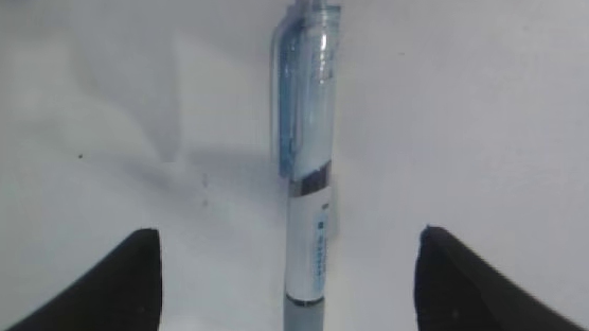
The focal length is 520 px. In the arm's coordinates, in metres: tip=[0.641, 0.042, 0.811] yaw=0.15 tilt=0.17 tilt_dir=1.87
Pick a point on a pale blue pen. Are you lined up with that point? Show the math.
Pale blue pen: pixel (308, 178)
Spot straight below the gripper: (289, 223)
Gap right in the image ≈ 0.005 m
Gap up in the image ≈ 0.012 m
Image right, in the arm's axes = (cos(yaw), sin(yaw)) = (cos(0.15), sin(0.15)) = (0.989, 0.149)
Image up, in the arm's axes = (-sin(yaw), cos(yaw)) = (-0.149, 0.989)
Move = gap right × image right + gap up × image up = 0.005 × (0.989, 0.149) + 0.012 × (-0.149, 0.989) = (0.003, 0.013) m
Goal = tip + move = (0.641, 0.042) + (0.003, 0.013) = (0.644, 0.055) m
Length of the move = √(0.003² + 0.013²) = 0.013 m
Lined up (within 0.02 m)? 0.013 < 0.02, so yes
